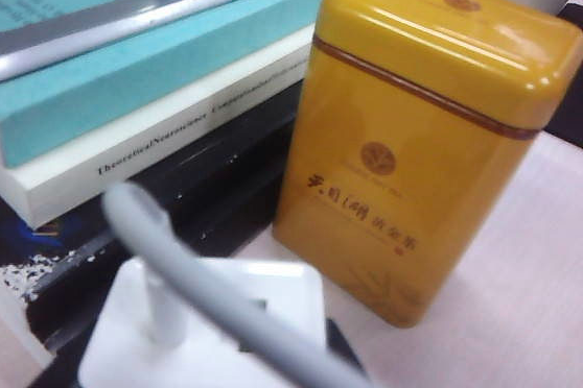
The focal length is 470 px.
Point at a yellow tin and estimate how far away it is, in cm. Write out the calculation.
Position in the image: (435, 80)
Edges: (309, 62), (502, 187)
Span in pixels = √((502 - 309)² + (187 - 62)²) = 230 px
Real span ≈ 8.0 cm
Depth = focal length × real span / span in pixels = 470 × 8.0 / 230 = 16.3 cm
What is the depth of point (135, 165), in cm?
19.7
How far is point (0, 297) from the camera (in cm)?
17.1
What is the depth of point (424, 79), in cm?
15.1
